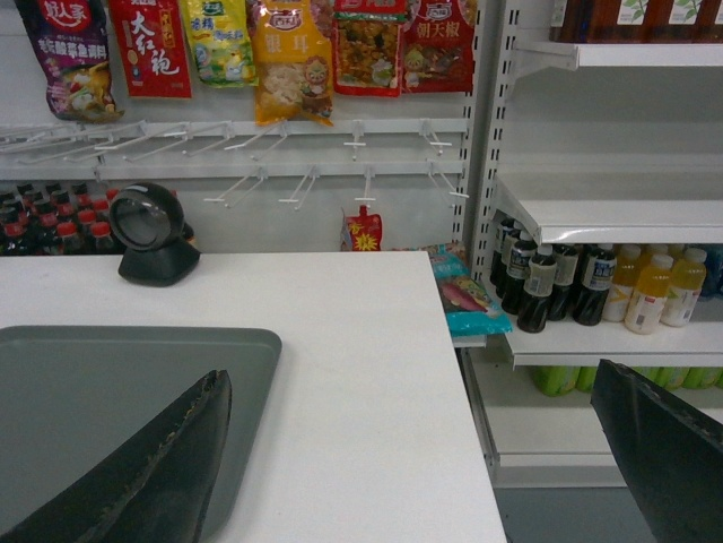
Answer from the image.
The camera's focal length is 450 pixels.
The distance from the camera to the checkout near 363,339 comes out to 0.52 m.
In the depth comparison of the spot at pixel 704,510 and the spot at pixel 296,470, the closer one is the spot at pixel 704,510.
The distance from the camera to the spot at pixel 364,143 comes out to 1.03 m.
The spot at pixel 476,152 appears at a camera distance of 1.07 m.
